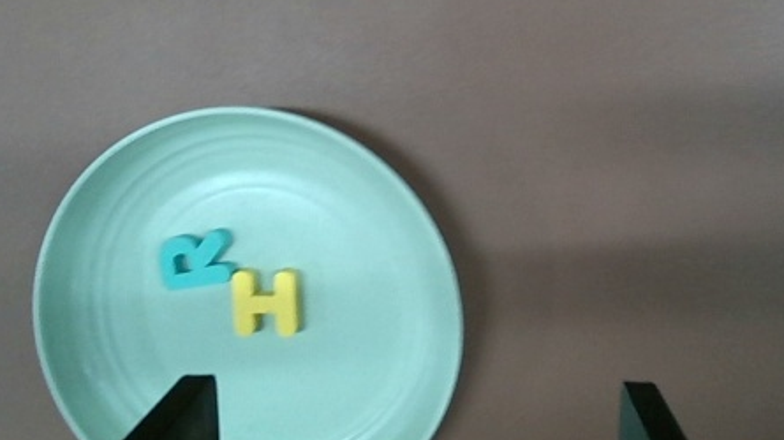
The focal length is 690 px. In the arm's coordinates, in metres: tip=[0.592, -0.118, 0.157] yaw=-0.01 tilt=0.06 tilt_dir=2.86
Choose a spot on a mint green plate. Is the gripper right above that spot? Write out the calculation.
Mint green plate: at (330, 409)
Spot straight below the gripper: (461, 262)
Offset right in the image ≈ -0.065 m
Offset up in the image ≈ -0.073 m
Image right, in the arm's axes = (cos(yaw), sin(yaw)) = (cos(-0.01), sin(-0.01)) = (1.000, -0.010)
Image up, in the arm's axes = (-sin(yaw), cos(yaw)) = (0.010, 1.000)
Move = offset right × image right + offset up × image up = -0.065 × (1.000, -0.010) + (-0.073) × (0.010, 1.000) = (-0.066, -0.072) m
Target = tip + move = (0.592, -0.118) + (-0.066, -0.072) = (0.526, -0.190) m
Distance to move = √((-0.066)² + (-0.072)²) = 0.098 m
Lined up (within 0.02 m)? 0.098 ≥ 0.02, so no
